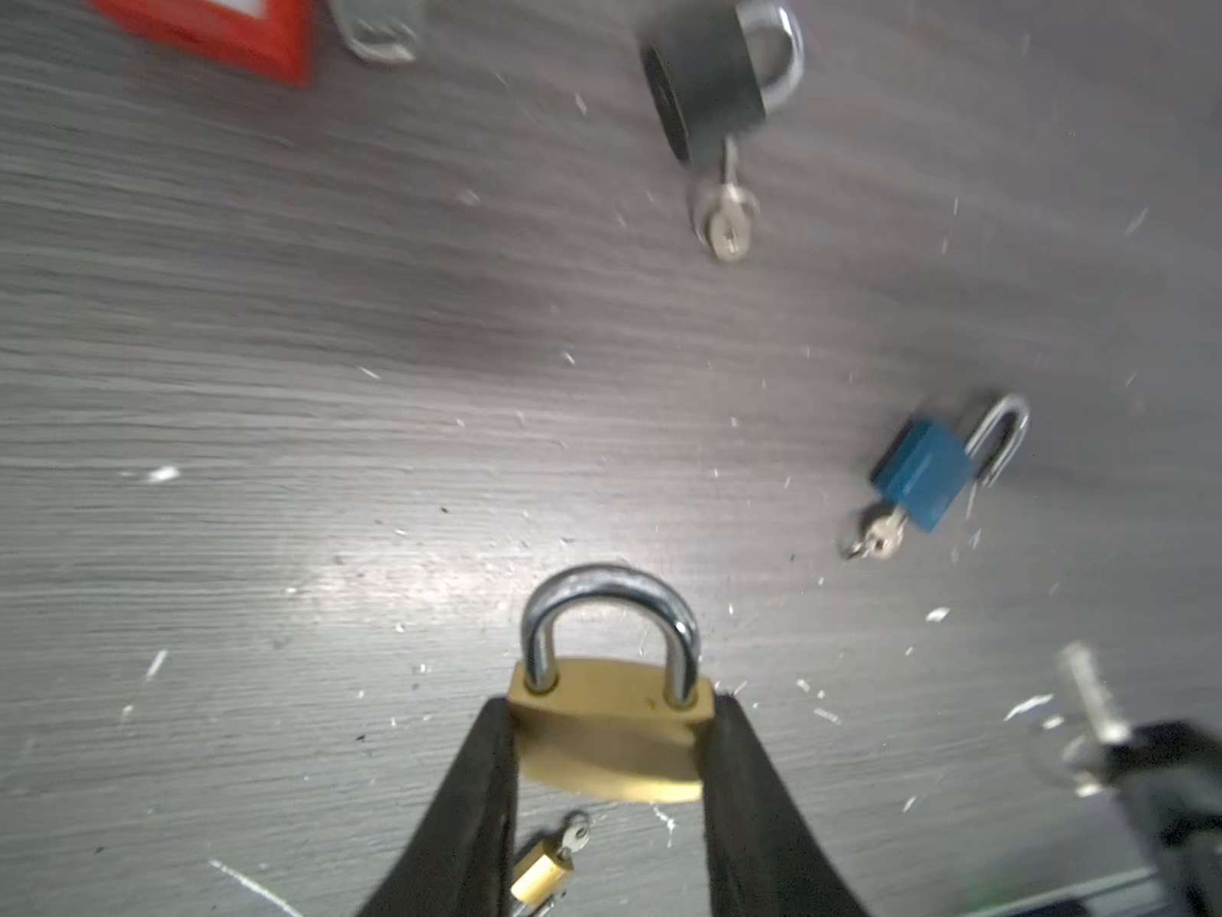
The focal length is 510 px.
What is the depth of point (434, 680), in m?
0.186
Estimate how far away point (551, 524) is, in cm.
18.4
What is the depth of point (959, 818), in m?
0.309
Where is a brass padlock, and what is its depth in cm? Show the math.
Position in the image: (610, 717)
Edges: (516, 668), (713, 697)
Size in the image = √((713 - 516)² + (697 - 668)²) = 199 px
True size ≈ 3.4 cm
Depth = focal length · true size / size in the image = 510 · 3.4 / 199 = 8.7 cm
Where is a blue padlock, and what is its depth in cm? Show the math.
Position in the image: (926, 469)
Edges: (903, 435), (953, 500)
Size in the image = √((953 - 903)² + (500 - 435)²) = 82 px
True size ≈ 3.6 cm
Depth = focal length · true size / size in the image = 510 · 3.6 / 82 = 22.4 cm
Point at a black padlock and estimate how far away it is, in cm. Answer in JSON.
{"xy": [712, 97], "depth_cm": 15.3}
